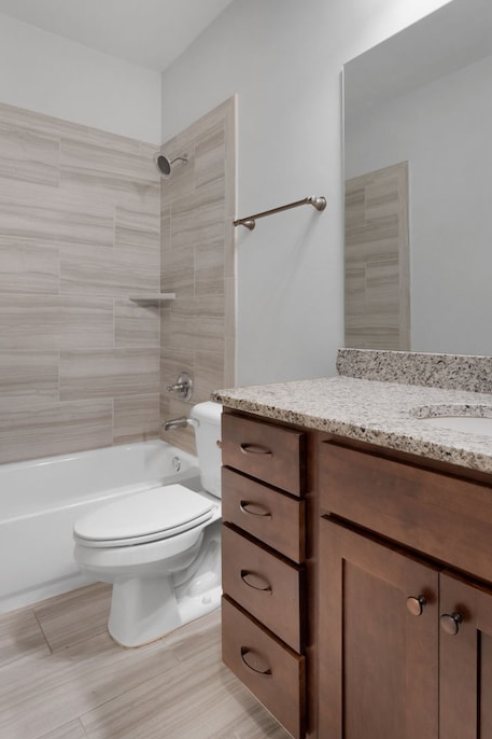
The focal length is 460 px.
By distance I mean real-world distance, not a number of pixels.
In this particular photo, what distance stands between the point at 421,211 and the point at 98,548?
4.75 ft

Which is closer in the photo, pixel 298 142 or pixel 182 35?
pixel 298 142

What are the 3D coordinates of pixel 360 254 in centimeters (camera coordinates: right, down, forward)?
(38, -39, 148)

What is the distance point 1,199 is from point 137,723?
2.23 m

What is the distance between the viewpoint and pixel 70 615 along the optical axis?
73.1 inches

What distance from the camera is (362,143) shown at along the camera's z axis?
1431 millimetres

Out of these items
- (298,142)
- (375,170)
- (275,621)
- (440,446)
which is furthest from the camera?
(298,142)

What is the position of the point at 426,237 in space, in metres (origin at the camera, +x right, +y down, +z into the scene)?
(0.54, -0.39, 1.30)

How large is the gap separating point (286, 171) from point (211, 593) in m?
1.67

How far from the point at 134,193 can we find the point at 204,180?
1.92 feet

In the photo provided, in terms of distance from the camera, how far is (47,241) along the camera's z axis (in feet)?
8.04

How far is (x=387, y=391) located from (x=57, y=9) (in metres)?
2.38

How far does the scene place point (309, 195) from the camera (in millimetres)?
1648

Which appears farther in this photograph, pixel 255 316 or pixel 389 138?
pixel 255 316

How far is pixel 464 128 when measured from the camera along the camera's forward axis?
1168 millimetres

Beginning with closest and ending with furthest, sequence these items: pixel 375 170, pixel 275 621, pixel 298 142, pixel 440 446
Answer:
1. pixel 440 446
2. pixel 275 621
3. pixel 375 170
4. pixel 298 142

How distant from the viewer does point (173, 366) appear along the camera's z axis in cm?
271

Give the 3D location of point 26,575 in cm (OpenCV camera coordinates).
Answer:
(-84, 78, 194)

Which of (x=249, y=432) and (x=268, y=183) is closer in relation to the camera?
(x=249, y=432)

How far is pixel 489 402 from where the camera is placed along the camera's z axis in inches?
42.6

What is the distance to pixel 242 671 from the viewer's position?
1.34 m

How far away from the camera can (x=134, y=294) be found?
8.93 feet

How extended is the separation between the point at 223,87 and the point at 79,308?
138 centimetres
